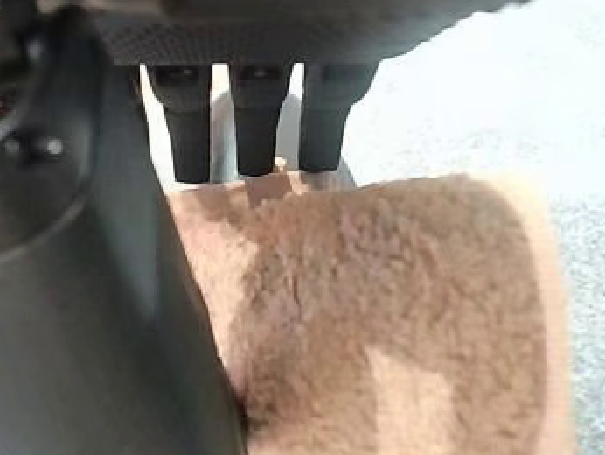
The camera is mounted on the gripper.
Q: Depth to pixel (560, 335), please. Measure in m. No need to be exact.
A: 0.10 metres.
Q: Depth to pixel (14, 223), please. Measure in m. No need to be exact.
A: 0.05 metres.
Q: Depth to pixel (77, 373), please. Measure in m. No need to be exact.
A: 0.06 metres.
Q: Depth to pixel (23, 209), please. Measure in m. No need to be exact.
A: 0.05 metres.
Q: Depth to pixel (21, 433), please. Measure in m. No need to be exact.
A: 0.06 metres.
